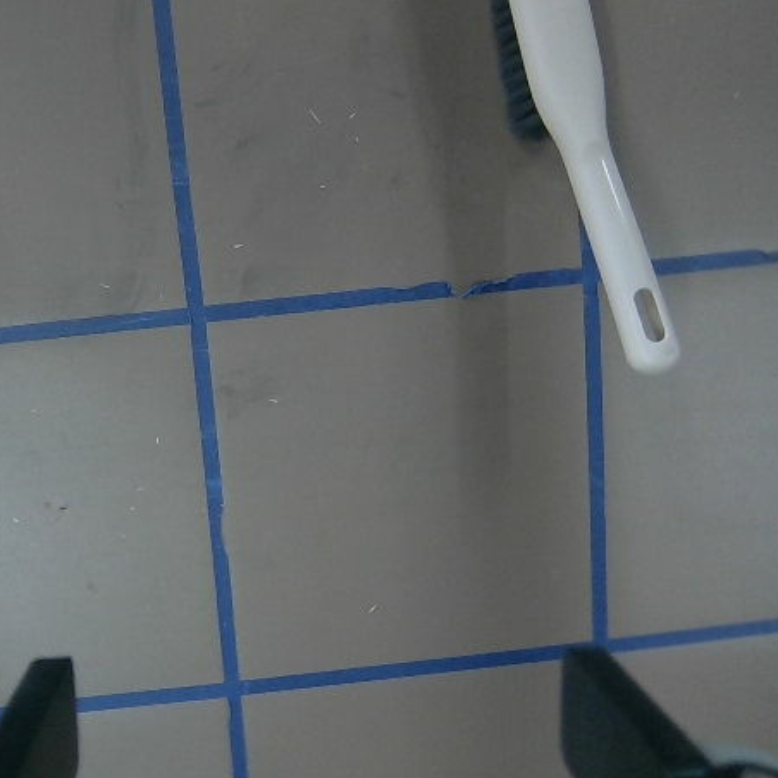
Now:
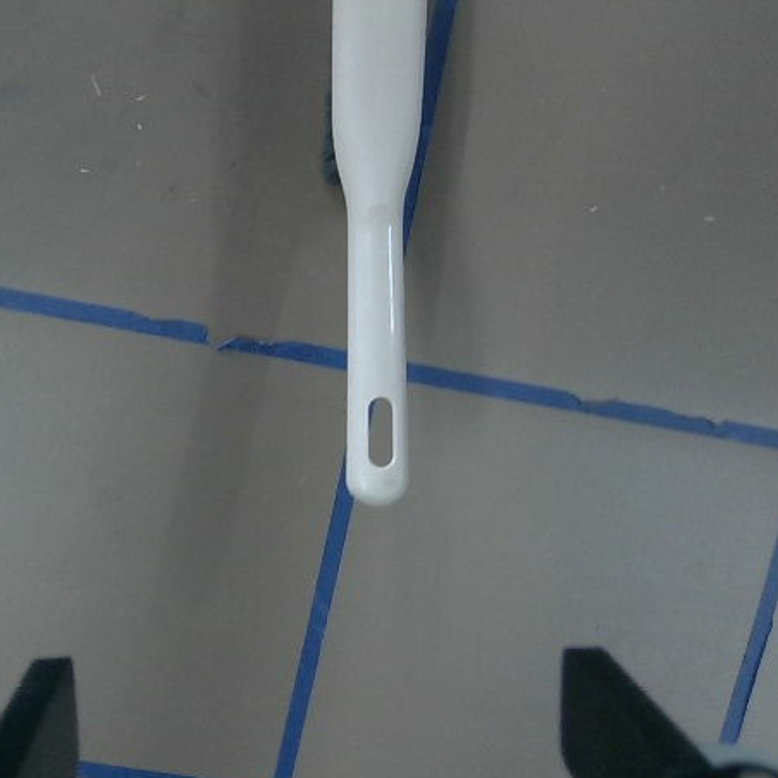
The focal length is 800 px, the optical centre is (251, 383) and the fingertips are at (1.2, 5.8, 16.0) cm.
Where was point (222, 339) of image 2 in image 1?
[465, 289]
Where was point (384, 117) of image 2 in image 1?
[576, 73]
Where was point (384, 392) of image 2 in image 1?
[642, 284]
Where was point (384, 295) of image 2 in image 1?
[615, 208]
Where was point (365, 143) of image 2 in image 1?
[566, 97]
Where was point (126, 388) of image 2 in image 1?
[397, 349]
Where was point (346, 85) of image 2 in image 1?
[540, 57]
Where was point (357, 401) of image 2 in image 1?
[622, 297]
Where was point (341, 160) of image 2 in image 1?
[547, 117]
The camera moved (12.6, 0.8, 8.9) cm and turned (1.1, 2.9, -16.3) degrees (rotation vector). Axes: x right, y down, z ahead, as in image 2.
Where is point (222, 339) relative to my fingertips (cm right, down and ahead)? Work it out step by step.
Same point in image 1: (465, 289)
Lens distortion: small
With the camera's turn undone = (465, 289) rotated by (-1.1, -2.9, 16.3) degrees = (438, 363)
Parallax in x = 438 − 222 = 216 px
Pixels from centre = 438 − 251 = 187 px
Depth = (focal length × move right − pixels from centre × move ahead) / parallax = (800 × 12.6 − 187 × 8.9) / 216 = (10080 − 1664.3) / 216 = 8415.7 / 216 = 39.0 cm
Right of the camera = (x − centre x) × depth / focal length = (222 − 251) × 39.0 / 800 = -1.4 cm
Down from the camera = (y − centre y) × depth / focal length = (339 − 383) × 39.0 / 800 = -2.1 cm
From the fingertips = (right, down, depth) − fingertips = (-1.4, -2.1, 39.0) − (1.2, 5.8, 16.0) = (-2.6, -7.9, 23.0) cm
Is that point where the fingertips would close? no
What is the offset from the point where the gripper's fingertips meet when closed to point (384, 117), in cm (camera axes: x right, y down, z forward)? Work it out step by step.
Same point in image 1: (576, 73)
Lens distortion: small
With the camera's turn undone = (576, 73) rotated by (-1.1, -2.9, 16.3) degrees = (598, 192)
Parallax in x = 598 − 384 = 214 px
Pixels from centre = 598 − 251 = 347 px
Depth = (focal length × move right − pixels from centre × move ahead) / parallax = (800 × 12.6 − 347 × 8.9) / 214 = (10080 − 3088.3) / 214 = 6991.7 / 214 = 32.7 cm
Right of the camera = (x − centre x) × depth / focal length = (384 − 251) × 32.7 / 800 = 5.4 cm
Down from the camera = (y − centre y) × depth / focal length = (117 − 383) × 32.7 / 800 = -10.9 cm
From the fingertips = (right, down, depth) − fingertips = (5.4, -10.9, 32.7) − (1.2, 5.8, 16.0) = (4.2, -16.7, 16.7) cm
Is that point where the fingertips would close? no
